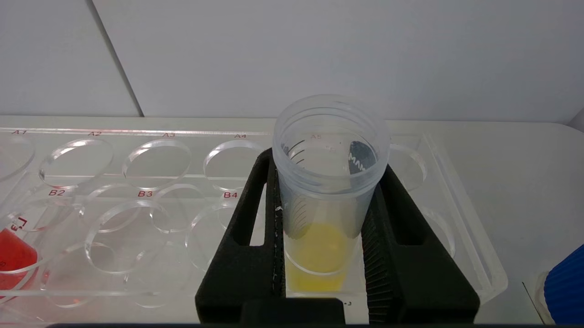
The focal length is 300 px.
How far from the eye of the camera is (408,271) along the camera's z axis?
89 millimetres

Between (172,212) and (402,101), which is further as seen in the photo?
(402,101)

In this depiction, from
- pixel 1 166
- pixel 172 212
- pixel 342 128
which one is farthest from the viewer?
pixel 1 166

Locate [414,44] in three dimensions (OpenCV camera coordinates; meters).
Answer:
(0.090, -0.092, 0.221)

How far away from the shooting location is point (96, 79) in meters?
0.237

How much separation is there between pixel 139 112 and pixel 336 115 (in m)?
0.202

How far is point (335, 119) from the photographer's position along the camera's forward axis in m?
0.141

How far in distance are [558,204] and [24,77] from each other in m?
0.421

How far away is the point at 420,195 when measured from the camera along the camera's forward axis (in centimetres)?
21.8

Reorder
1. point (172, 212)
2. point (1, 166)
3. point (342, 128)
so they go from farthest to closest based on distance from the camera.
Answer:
point (1, 166) > point (172, 212) > point (342, 128)

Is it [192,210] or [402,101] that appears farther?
[402,101]

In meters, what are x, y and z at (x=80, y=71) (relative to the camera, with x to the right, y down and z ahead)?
(-0.168, -0.076, 0.232)

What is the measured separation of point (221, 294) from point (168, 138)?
19.4 cm

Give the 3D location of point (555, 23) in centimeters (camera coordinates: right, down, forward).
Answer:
(18.8, -10.4, 21.2)

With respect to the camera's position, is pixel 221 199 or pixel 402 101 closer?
pixel 221 199

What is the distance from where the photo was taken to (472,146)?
0.832 feet

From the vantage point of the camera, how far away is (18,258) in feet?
0.439

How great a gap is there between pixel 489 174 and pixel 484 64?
0.088 metres

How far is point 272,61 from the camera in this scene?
228 millimetres

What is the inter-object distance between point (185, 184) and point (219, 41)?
106mm

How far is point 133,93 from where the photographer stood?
24.7 centimetres

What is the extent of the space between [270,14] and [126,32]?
0.103 meters

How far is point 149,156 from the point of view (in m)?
0.228
